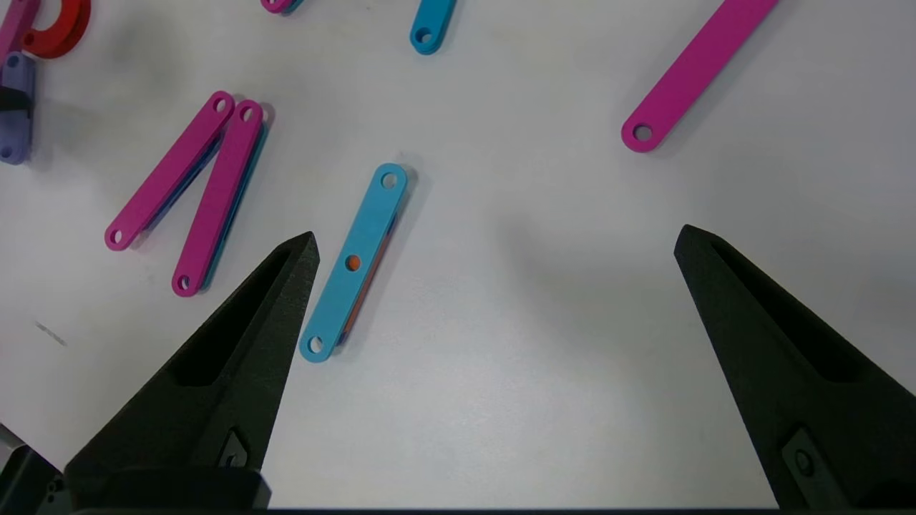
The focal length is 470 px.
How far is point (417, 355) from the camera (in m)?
0.26
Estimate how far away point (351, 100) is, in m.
0.28
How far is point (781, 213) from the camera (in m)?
0.22
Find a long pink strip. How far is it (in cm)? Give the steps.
Position in the image: (151, 197)
Edge pixels: (111, 248), (230, 96)
Size in the image = sqrt((230 - 111)^2 + (248 - 96)^2) = 193 px
Real size: about 12.9 cm
Distance from the camera = focal length * real size / size in the image = 470 * 12.9 / 193 = 31.4 cm
